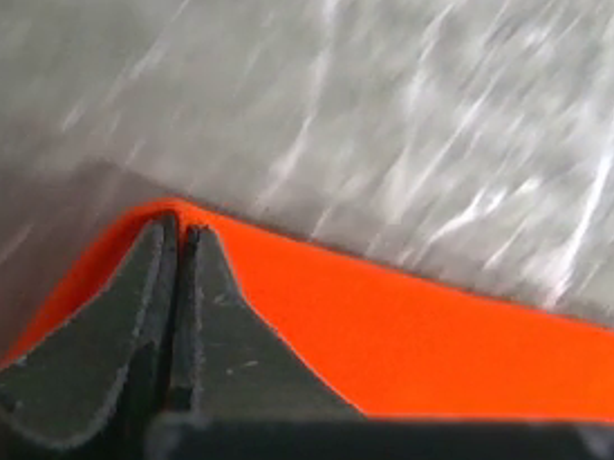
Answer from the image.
Give me the range from the camera to pixel <411, 402>. In cm, please. 25.5cm
What's the distance from my viewpoint to pixel <588, 122>? In cm, please. 27.3cm
Now determine: pixel <25, 396> or pixel <254, 59>, which is farther from the camera? pixel <254, 59>
Find the distance between pixel <227, 290> and the camera. In cm, please. 11.1cm
Depth to pixel <249, 75>, please. In cm, please. 19.2cm
How far back from the lens is pixel <155, 68>? In cm, please. 17.7cm
